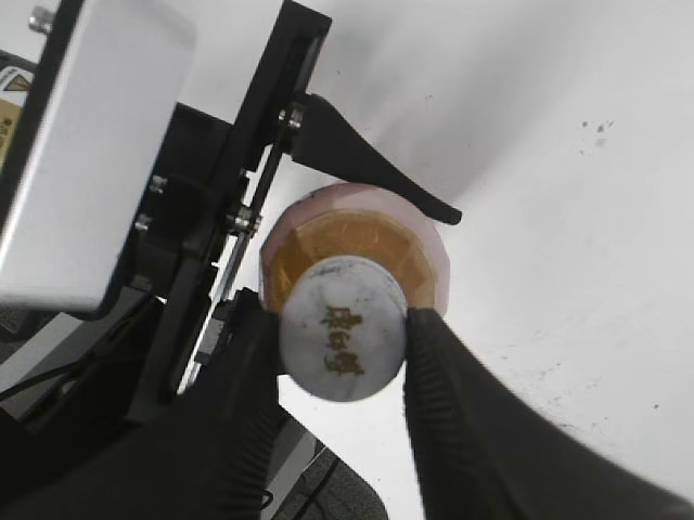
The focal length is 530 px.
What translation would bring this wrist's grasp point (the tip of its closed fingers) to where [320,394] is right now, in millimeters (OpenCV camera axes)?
(-5, 8, -8)

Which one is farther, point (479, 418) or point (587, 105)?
point (587, 105)

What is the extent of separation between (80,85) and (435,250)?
0.337 feet

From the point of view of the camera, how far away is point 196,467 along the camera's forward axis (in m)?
0.065

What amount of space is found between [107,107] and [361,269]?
0.060 meters

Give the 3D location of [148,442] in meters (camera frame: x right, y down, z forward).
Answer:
(-0.027, 0.027, 0.071)

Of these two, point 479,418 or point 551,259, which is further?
point 551,259

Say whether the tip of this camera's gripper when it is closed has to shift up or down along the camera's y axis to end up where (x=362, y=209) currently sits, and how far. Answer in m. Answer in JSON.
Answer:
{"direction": "up", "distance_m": 0.034}

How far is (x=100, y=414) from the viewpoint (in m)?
0.606

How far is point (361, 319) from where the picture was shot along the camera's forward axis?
111 millimetres

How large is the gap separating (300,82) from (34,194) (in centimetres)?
11.0

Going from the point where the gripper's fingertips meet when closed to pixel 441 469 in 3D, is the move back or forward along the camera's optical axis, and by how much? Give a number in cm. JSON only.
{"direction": "back", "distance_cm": 3.5}

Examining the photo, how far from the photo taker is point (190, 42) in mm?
109

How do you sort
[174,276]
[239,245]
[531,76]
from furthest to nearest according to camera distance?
1. [531,76]
2. [239,245]
3. [174,276]

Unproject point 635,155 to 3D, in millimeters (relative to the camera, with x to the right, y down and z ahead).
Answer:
(165, -49, 309)

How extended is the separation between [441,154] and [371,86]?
0.058 m

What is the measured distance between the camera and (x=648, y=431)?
1.098 feet

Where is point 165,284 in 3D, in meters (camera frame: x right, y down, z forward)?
(-0.059, 0.014, 0.171)

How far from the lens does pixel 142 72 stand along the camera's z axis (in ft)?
0.346

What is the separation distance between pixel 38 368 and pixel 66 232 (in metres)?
0.703

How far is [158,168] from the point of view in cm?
16.0

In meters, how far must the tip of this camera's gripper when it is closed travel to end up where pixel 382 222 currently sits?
0.045

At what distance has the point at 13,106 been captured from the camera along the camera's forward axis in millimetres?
160

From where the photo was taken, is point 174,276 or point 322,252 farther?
point 174,276

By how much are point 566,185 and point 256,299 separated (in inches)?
8.05

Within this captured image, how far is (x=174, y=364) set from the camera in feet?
0.616

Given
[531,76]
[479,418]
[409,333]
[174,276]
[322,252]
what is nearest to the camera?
[479,418]
